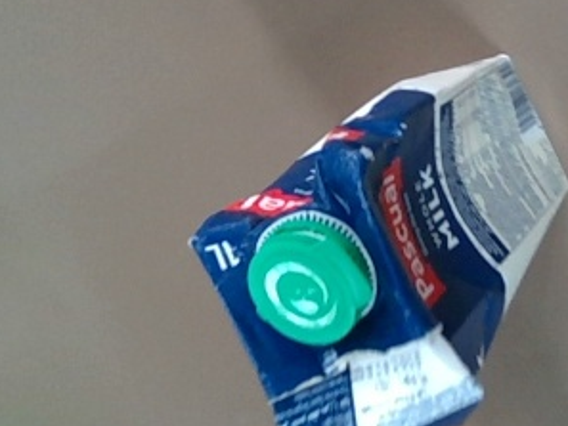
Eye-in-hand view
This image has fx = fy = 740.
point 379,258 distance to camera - 17.4 cm
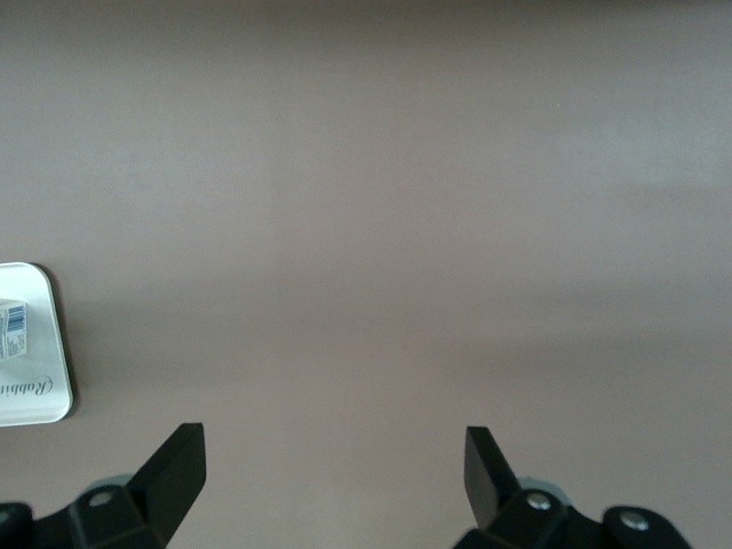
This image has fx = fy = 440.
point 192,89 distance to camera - 53.4 cm
